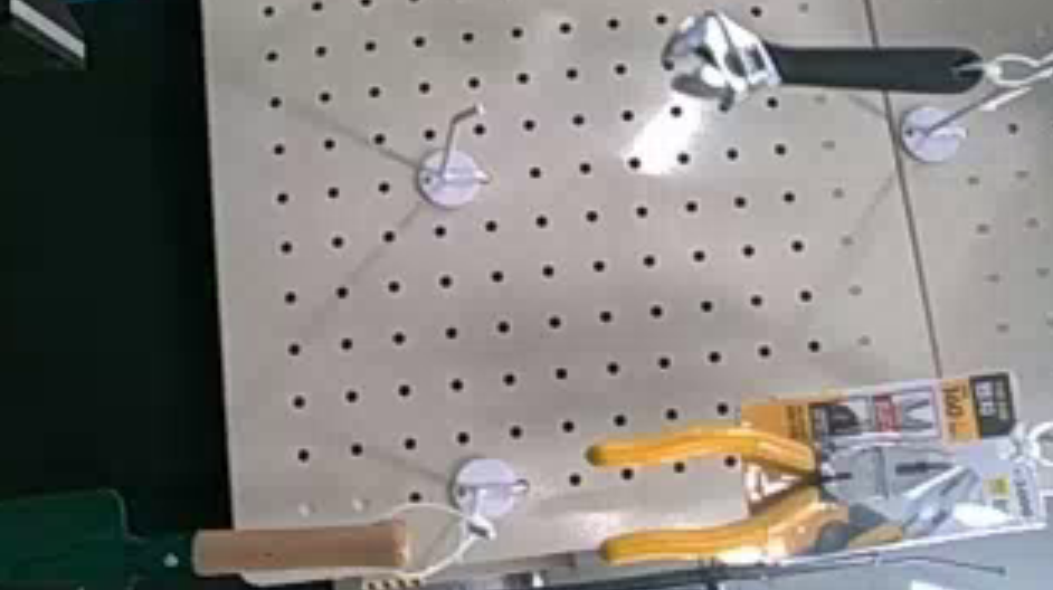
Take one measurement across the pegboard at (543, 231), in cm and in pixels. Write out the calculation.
Actual size ≈ 39.3 cm
Opposite edges: (221, 251), (904, 210)
Size in the image = √((904 − 221)² + (251 − 210)²) = 684 px
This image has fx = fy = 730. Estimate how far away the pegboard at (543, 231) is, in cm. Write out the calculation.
Distance = focal length × actual size / size in the image = 730 × 39.3 / 684 = 41.9 cm
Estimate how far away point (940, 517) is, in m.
0.320
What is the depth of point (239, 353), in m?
0.400
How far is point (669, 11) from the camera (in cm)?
43.1
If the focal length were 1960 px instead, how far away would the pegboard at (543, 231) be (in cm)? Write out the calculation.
Distance = focal length × actual size / size in the image = 1960 × 39.3 / 684 = 112.6 cm
